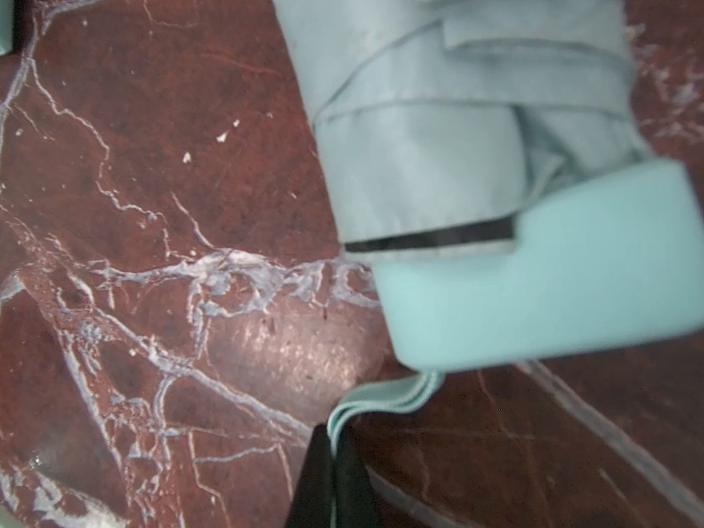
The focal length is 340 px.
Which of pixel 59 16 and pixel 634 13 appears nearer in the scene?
pixel 634 13

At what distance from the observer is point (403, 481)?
0.097 m

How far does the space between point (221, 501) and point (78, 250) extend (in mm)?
103

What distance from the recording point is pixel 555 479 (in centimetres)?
8.7

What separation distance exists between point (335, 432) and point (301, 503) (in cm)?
2.3

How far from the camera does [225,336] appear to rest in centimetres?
11.0

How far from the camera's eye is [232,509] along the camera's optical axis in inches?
4.42

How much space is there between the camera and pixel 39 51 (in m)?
0.128

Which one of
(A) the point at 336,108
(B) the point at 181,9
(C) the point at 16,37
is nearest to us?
(A) the point at 336,108

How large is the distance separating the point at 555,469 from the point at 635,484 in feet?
0.052

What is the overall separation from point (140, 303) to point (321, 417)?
76mm

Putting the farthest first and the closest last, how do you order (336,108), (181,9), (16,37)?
(16,37) > (181,9) > (336,108)

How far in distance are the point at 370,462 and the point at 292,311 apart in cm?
4.6

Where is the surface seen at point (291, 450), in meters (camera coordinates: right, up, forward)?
(-0.019, -0.054, 0.106)

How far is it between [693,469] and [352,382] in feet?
0.255

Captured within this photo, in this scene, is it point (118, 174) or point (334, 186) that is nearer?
point (334, 186)

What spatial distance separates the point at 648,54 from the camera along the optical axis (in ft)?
0.256

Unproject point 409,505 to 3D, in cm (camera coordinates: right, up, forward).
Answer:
(1.5, -6.2, 9.7)

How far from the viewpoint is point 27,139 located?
0.132m

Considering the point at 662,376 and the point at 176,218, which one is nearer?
the point at 662,376

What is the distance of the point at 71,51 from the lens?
4.84 inches

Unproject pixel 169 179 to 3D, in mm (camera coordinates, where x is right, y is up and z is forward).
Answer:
(-65, 28, 114)

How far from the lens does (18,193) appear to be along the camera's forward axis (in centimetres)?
13.5
